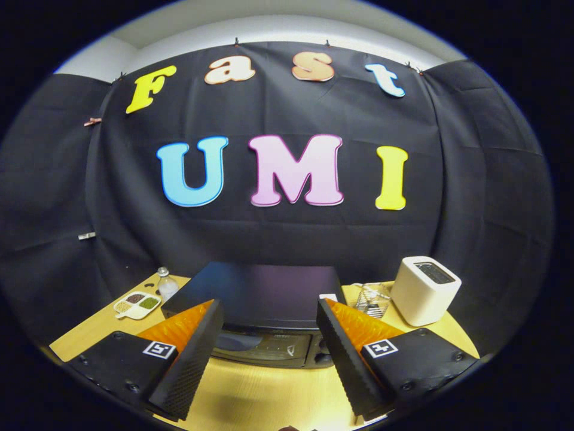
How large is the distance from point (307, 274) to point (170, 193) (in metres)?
0.674

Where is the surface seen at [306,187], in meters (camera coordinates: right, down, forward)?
(0.077, -0.127, 0.754)

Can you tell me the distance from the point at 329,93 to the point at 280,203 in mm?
625

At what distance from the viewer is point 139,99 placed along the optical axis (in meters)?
0.618

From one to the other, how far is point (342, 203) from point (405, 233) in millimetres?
364

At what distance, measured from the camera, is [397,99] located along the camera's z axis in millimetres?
722

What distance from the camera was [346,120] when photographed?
28.58 inches

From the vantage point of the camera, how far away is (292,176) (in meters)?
0.746

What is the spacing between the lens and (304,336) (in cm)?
25.0

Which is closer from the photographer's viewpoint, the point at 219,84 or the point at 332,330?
the point at 332,330

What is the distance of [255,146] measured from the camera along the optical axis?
72.1 centimetres

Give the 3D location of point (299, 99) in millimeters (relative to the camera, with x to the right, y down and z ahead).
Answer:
(68, -570, 702)

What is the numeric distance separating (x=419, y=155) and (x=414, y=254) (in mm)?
556

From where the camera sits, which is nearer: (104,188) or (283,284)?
(283,284)

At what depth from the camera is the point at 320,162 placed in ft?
2.437

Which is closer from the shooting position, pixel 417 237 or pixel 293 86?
pixel 293 86

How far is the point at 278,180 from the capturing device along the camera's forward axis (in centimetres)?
74.7

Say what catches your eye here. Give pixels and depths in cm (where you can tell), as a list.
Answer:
- toaster oven (258, 311): 27.6 cm
- table (252, 395)
- tray (137, 304): 41.5 cm
